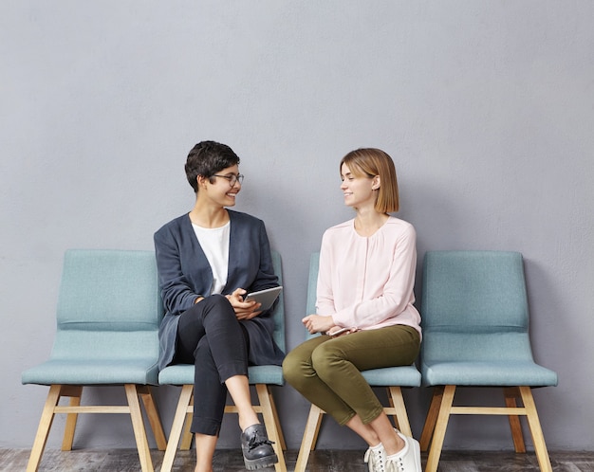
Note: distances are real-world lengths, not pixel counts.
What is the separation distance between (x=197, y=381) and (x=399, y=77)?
1504mm

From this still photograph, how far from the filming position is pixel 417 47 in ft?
9.71

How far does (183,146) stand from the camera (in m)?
2.96

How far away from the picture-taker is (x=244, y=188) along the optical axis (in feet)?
9.78

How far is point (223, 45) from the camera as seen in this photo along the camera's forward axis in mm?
2967

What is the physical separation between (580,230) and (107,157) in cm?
199

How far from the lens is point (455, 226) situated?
2953 mm

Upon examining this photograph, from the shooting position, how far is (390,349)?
242cm

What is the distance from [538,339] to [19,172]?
2.27 m

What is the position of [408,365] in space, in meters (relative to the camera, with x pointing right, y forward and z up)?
(0.39, 2.50, -0.46)

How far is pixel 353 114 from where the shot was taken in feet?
9.69

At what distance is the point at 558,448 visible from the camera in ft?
9.60

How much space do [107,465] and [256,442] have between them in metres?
0.82

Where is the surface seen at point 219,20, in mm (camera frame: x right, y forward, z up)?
(-324, 2965, 904)

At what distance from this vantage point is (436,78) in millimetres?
2955

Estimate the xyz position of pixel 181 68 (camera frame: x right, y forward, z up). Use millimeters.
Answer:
(-483, 2967, 702)

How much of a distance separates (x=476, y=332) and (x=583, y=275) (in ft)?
1.76

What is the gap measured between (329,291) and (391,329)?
1.04 ft
